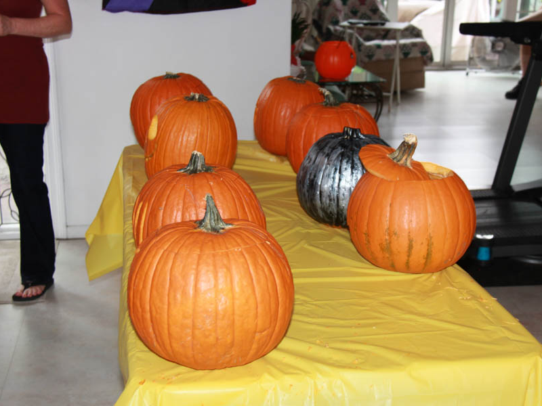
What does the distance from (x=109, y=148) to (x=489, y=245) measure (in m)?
2.02

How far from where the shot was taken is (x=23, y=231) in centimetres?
252

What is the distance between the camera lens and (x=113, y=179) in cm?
249

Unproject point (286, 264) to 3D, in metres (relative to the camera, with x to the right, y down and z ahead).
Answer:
(0.03, 0.12, 1.07)

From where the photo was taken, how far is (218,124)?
188 cm

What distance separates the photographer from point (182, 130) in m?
1.82

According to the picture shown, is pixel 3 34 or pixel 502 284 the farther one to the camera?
pixel 502 284

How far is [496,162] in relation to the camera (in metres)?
4.80

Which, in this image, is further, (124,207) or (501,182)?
(501,182)

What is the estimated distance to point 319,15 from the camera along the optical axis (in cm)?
790

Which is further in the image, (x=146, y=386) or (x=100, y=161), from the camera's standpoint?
(x=100, y=161)

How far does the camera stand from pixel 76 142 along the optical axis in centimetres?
310

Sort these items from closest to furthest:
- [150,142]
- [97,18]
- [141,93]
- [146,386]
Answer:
[146,386], [150,142], [141,93], [97,18]

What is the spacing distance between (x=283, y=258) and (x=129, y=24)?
89.1 inches

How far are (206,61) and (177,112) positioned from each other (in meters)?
1.29

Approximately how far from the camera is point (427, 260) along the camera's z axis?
1.32 metres

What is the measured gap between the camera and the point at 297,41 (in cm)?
429

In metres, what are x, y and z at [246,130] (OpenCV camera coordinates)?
(-0.13, -0.40, 3.19)

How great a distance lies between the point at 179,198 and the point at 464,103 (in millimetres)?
6564

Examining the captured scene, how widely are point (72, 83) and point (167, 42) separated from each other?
0.54 m

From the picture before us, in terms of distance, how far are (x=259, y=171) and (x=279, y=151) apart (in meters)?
0.14

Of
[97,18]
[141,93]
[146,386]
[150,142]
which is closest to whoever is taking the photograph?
[146,386]

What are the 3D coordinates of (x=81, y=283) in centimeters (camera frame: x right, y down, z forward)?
(-92, 39, 280)
